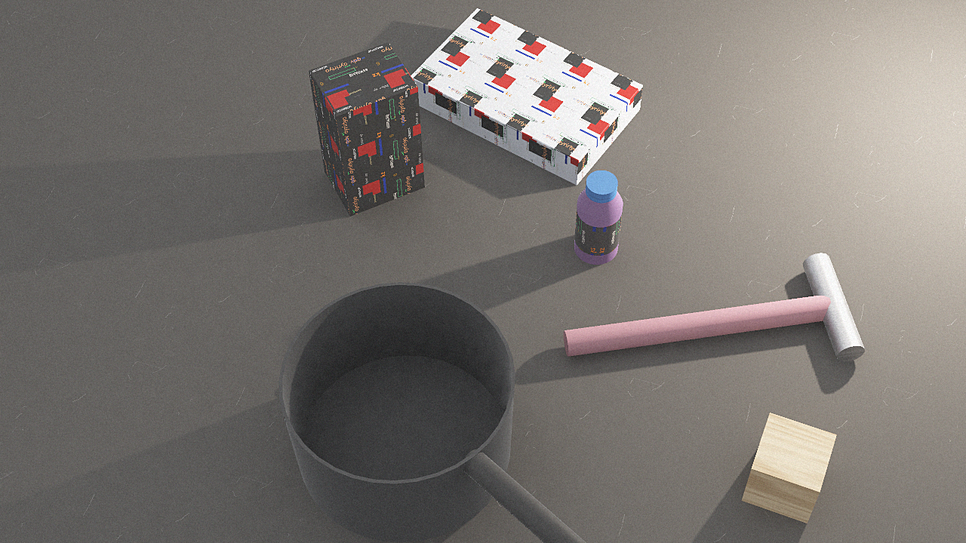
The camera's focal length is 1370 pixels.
Camera distance of the cube seen at (789, 467)?
1.2 m.
What's the range from the camera to pixel (739, 322)?
1.3 m.
Camera distance of pixel (644, 145)?
1.5 m.
Please report the distance between the lens and the box seen at (527, 95).
1.5 m.
the camera and the pot seen at (406, 415) less than 0.6 m apart?
No.
Tell me how far into the scene the bottle seen at (598, 219) sits, measured from the camera.
1.3 m.
